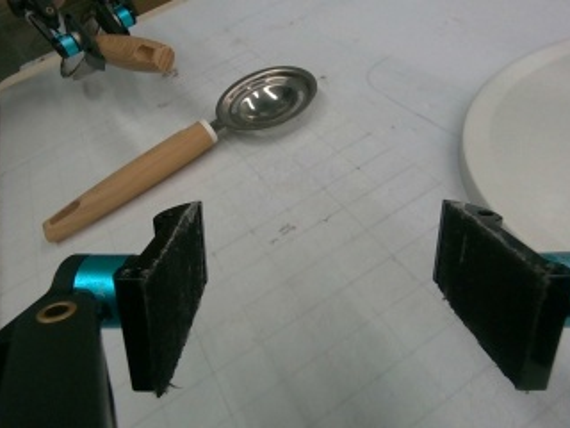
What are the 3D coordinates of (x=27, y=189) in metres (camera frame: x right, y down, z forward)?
(-0.196, -0.018, 0.291)

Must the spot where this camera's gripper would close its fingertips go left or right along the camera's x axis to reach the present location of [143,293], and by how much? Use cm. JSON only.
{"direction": "left", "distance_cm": 3.3}

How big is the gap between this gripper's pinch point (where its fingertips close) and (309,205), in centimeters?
10.1

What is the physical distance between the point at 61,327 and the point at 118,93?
0.35 meters

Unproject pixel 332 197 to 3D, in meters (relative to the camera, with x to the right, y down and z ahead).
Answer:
(0.026, -0.009, 0.212)

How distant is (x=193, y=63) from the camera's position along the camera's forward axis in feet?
1.20

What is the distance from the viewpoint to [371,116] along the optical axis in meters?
0.25

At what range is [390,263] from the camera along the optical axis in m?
0.18

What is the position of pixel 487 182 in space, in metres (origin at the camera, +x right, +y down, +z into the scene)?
(0.094, -0.015, 0.181)

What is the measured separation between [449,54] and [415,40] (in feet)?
0.12

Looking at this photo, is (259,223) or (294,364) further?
(259,223)

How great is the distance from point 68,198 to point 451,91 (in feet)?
0.88

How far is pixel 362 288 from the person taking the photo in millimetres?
173

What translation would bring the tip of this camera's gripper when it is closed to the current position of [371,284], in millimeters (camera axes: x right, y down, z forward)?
(31, 25, 61)

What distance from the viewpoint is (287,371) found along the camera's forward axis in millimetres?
156

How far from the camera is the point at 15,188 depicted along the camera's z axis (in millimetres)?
297

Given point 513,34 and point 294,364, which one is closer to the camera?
point 294,364

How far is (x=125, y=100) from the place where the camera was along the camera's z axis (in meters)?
0.35

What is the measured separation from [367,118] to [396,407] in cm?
17.2

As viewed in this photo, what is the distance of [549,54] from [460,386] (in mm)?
206

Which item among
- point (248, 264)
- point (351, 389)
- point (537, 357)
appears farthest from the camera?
point (248, 264)

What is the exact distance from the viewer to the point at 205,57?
367 millimetres

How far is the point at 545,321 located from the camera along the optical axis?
67mm

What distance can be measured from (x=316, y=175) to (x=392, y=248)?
67mm

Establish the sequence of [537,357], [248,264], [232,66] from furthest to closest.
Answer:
[232,66], [248,264], [537,357]

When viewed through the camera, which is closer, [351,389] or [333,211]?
[351,389]

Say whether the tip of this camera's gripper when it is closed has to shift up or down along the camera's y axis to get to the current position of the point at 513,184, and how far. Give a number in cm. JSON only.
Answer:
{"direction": "up", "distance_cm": 2.0}
